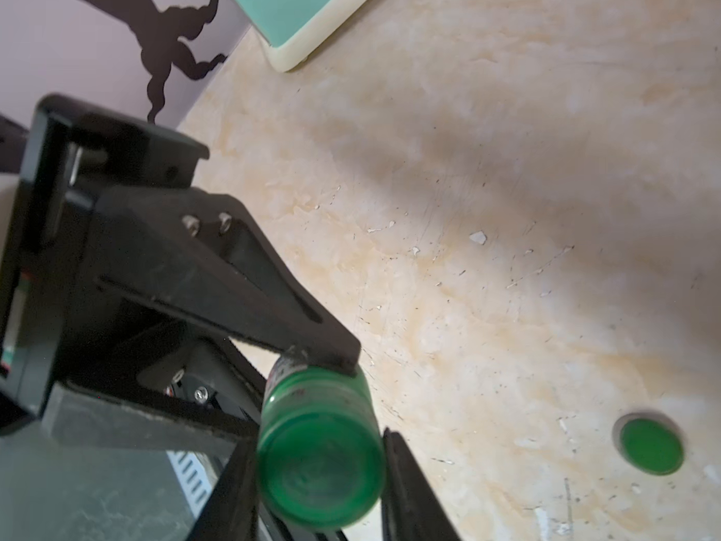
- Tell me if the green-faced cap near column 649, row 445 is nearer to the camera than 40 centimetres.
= Yes.
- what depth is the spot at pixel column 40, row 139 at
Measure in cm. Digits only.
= 7.7
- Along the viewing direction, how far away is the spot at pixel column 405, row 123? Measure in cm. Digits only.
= 37.6
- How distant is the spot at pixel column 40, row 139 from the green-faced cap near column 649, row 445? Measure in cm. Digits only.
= 35.0
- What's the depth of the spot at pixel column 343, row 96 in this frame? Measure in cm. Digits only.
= 41.0
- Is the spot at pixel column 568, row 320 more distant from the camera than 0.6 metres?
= No.
